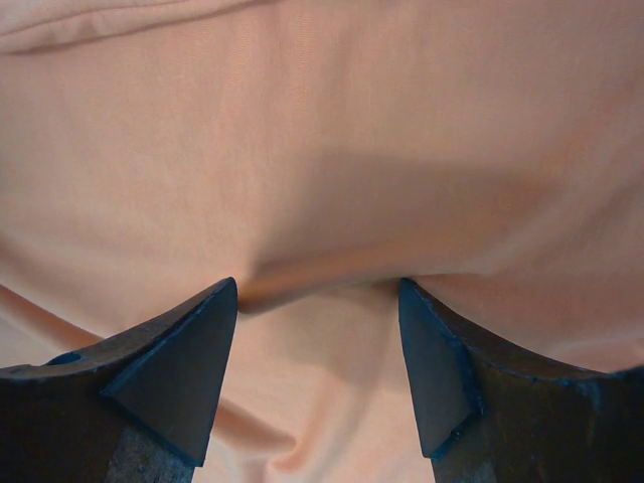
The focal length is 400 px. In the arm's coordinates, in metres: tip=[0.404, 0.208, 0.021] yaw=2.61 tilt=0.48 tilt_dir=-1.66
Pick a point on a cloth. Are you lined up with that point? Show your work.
Cloth: at (316, 153)
Going straight down, the gripper lands at: (318, 283)
Offset right in the image: about 0.000 m
Offset up in the image: about 0.050 m
Image right, in the arm's axes = (cos(yaw), sin(yaw)) = (cos(2.61), sin(2.61)) = (-0.862, 0.507)
Image up, in the arm's axes = (-sin(yaw), cos(yaw)) = (-0.507, -0.862)
Move = offset right * image right + offset up * image up = 0.000 * (-0.862, 0.507) + 0.050 * (-0.507, -0.862) = (-0.025, -0.043) m
Target = tip + move = (0.404, 0.208) + (-0.025, -0.043) = (0.379, 0.165) m
Distance to move = sqrt((-0.025)^2 + (-0.043)^2) = 0.050 m
Lined up (within 0.02 m)? 0.050 >= 0.02, so no
